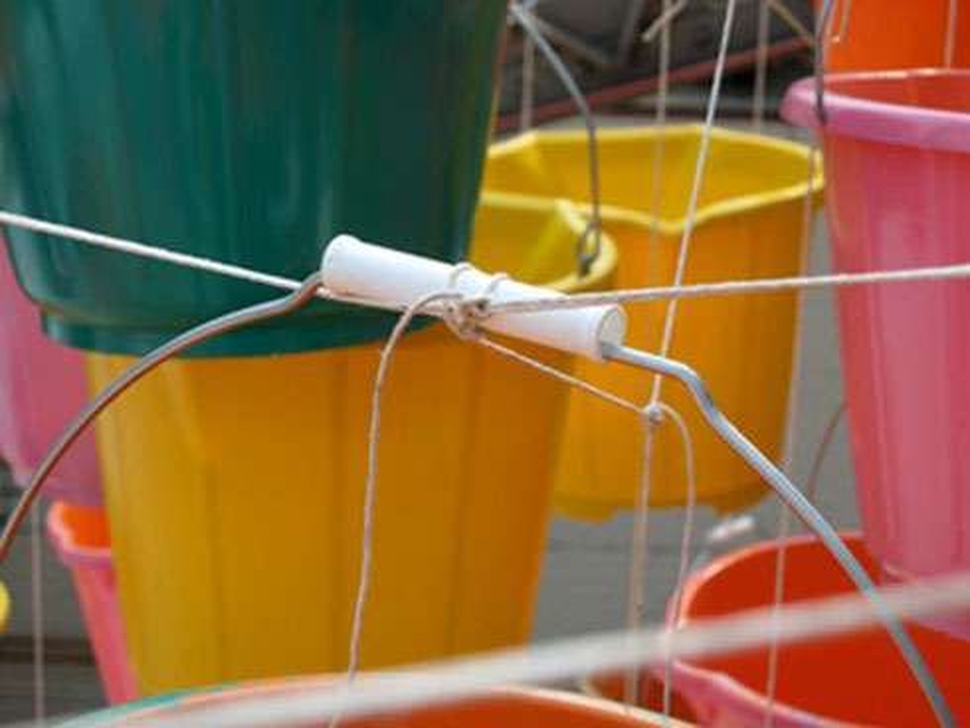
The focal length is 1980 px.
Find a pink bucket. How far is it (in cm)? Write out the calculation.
Location: (96, 592)
Endpoints: (70, 505), (125, 701)
Apparent size = sqrt((125 - 70)^2 + (701 - 505)^2) = 204 px
Physical size: about 13.6 cm
Distance from the camera = focal length * physical size / apparent size = 1980 * 13.6 / 204 = 132.0 cm
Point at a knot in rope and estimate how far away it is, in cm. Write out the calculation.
Location: (470, 305)
Endpoints: (460, 337), (474, 268)
Apparent size = sqrt((474 - 460)^2 + (337 - 268)^2) = 70 px
Physical size: about 2.5 cm
Distance from the camera = focal length * physical size / apparent size = 1980 * 2.5 / 70 = 70.7 cm
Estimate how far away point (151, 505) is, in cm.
98.8
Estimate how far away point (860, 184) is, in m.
0.875
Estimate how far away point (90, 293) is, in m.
0.889
